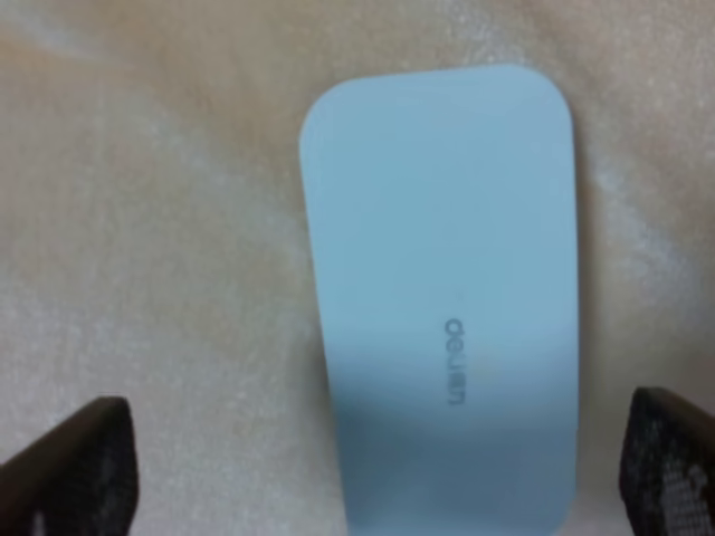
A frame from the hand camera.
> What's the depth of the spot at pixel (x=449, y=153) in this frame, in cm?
Depth: 14.5 centimeters.
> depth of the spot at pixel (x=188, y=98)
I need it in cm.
Depth: 16.6 centimeters.
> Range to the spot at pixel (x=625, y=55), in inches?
Depth: 6.7 inches.
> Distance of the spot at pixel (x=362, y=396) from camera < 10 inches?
yes
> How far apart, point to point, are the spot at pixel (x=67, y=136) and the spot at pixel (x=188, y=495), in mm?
Around 105 millimeters, point to point.
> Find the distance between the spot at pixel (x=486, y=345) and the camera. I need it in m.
0.156 meters, roughly.
